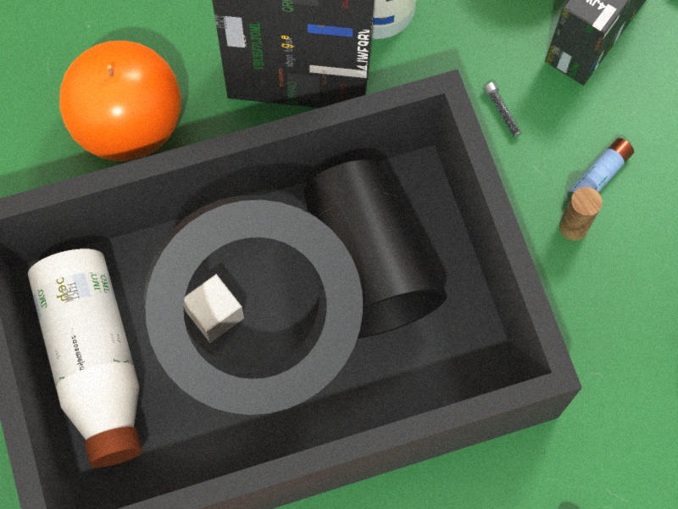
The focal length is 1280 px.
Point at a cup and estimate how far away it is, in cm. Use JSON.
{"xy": [376, 244], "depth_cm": 71.8}
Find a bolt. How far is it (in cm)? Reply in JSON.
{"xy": [502, 108], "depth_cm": 81.6}
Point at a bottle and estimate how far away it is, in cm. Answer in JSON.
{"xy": [88, 352], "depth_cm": 71.6}
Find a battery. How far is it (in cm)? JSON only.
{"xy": [604, 166], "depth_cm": 79.5}
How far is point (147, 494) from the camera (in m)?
0.73
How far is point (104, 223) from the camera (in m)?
0.76
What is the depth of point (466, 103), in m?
0.74
